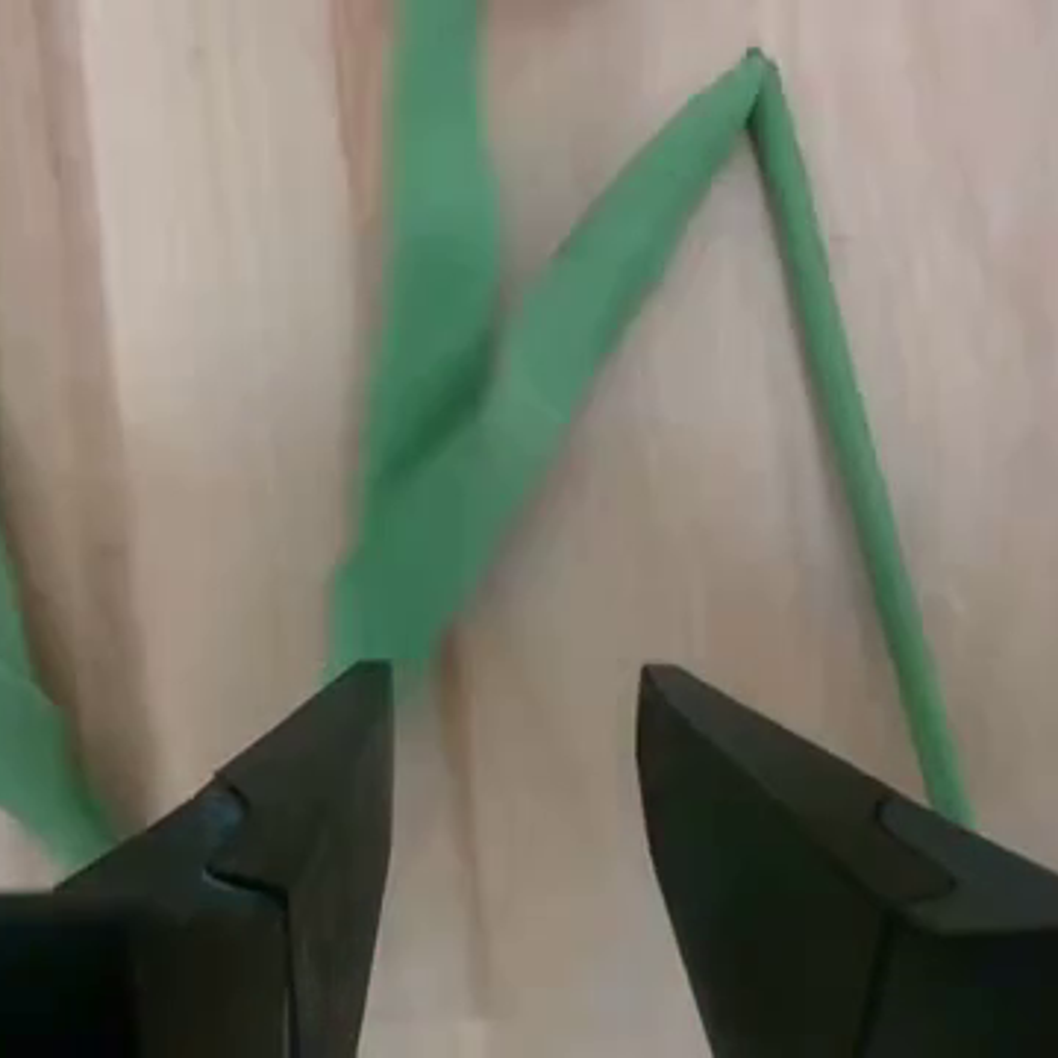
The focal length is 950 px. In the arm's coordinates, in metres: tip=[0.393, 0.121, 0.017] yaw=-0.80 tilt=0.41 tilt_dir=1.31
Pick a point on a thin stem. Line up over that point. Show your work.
Thin stem: at (847, 442)
Spot straight below the gripper: (546, 667)
Error right in the picture ≈ 0.038 m
Error up in the picture ≈ 0.030 m
Picture right, in the arm's axes = (cos(yaw), sin(yaw)) = (cos(-0.80), sin(-0.80)) = (0.697, -0.717)
Picture up, in the arm's axes = (-sin(yaw), cos(yaw)) = (0.717, 0.697)
Move = error right × picture right + error up × picture up = 0.038 × (0.697, -0.717) + 0.030 × (0.717, 0.697) = (0.048, -0.006) m
Target = tip + move = (0.393, 0.121) + (0.048, -0.006) = (0.441, 0.115) m
Length of the move = √(0.048² + (-0.006)²) = 0.048 m
Lined up to begin with (within 0.02 m)? 0.048 ≥ 0.02, so no
